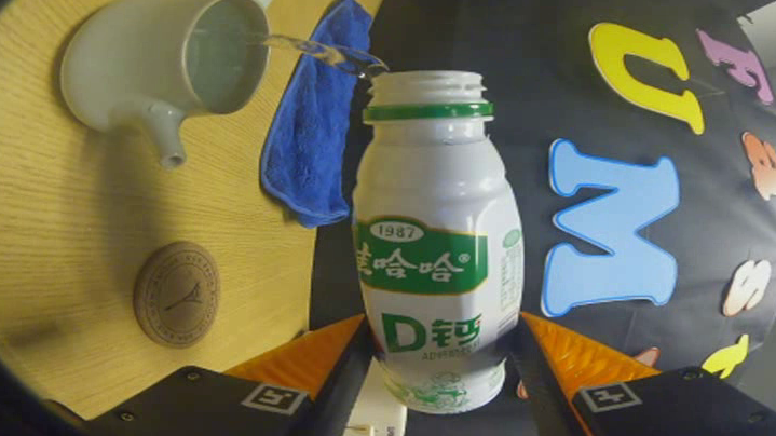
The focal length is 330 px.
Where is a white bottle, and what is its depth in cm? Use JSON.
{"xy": [435, 221], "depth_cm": 8.8}
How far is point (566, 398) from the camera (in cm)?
7.0
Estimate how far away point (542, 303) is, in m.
0.51
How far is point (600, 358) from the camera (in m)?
0.09
